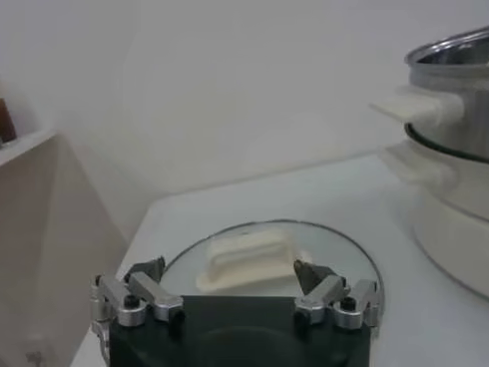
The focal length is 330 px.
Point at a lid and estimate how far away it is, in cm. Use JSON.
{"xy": [323, 246], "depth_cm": 42.8}
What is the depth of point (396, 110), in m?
0.273
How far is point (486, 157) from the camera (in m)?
0.243
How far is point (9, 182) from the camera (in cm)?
74.9
